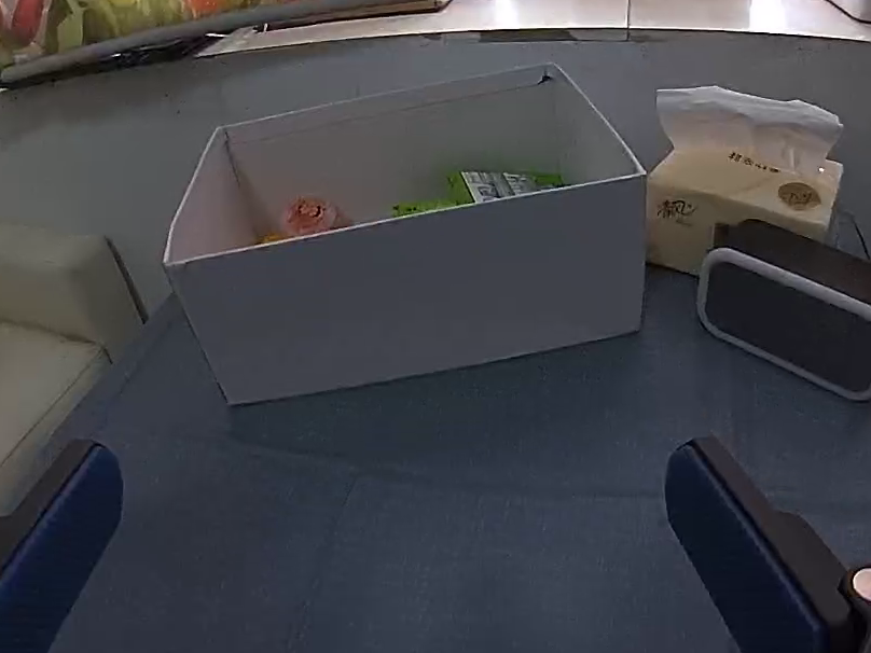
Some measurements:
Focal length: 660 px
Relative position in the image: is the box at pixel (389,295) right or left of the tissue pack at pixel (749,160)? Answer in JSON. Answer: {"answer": "left"}
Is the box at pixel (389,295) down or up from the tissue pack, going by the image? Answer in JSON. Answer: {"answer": "down"}
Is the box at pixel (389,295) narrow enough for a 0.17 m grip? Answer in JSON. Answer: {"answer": false}
